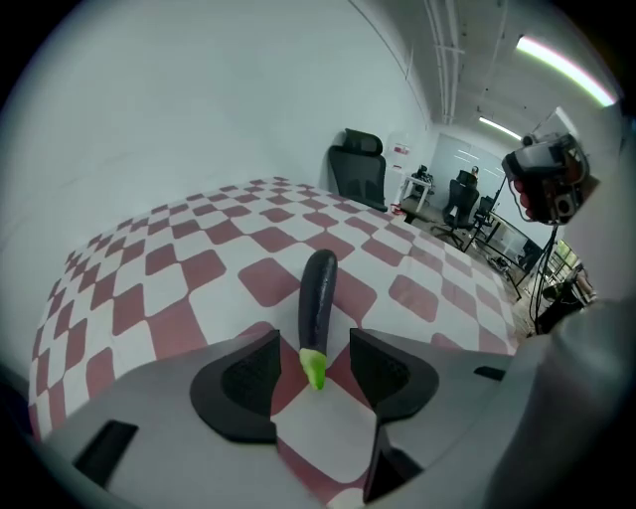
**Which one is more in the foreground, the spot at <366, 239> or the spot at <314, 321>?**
The spot at <314, 321>

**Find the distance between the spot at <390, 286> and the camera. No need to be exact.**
0.22 metres

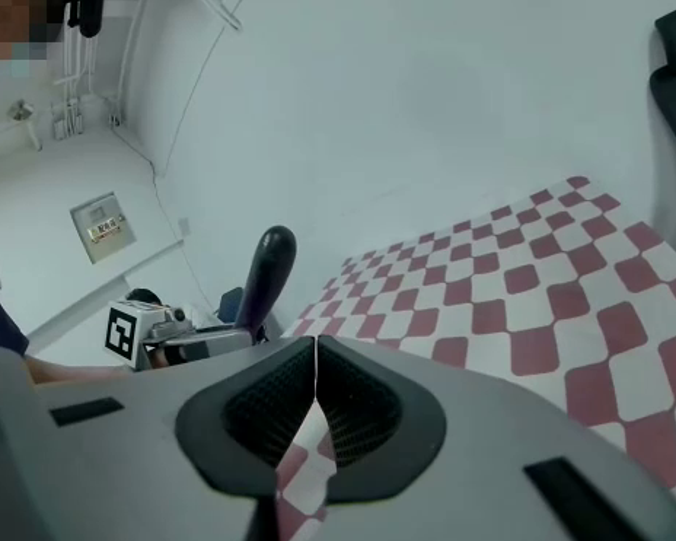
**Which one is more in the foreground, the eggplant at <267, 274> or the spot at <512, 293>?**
The eggplant at <267, 274>

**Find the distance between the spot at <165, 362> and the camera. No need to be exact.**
0.22 metres

